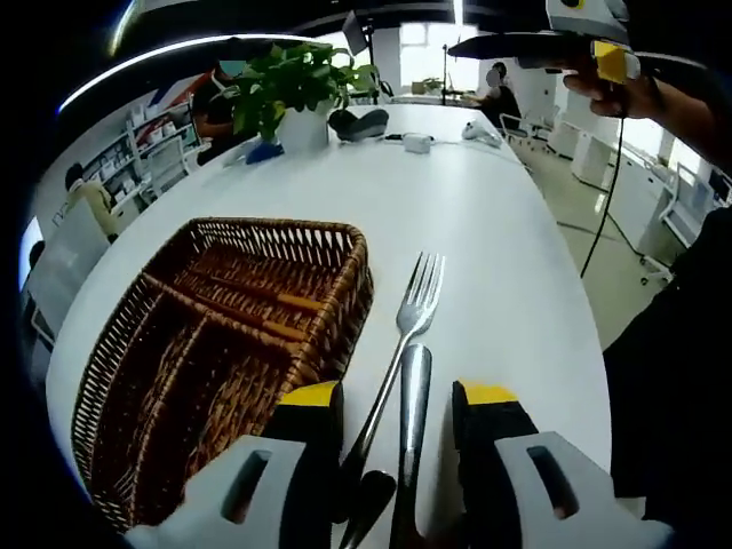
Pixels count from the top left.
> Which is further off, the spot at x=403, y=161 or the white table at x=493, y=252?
spot at x=403, y=161
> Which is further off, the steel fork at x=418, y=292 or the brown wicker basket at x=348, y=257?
steel fork
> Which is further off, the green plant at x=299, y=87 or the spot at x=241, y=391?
green plant at x=299, y=87
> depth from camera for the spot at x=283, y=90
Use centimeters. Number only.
35.7
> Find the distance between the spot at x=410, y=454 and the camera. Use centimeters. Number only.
10.5
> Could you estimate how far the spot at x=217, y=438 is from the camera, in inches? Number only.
4.1
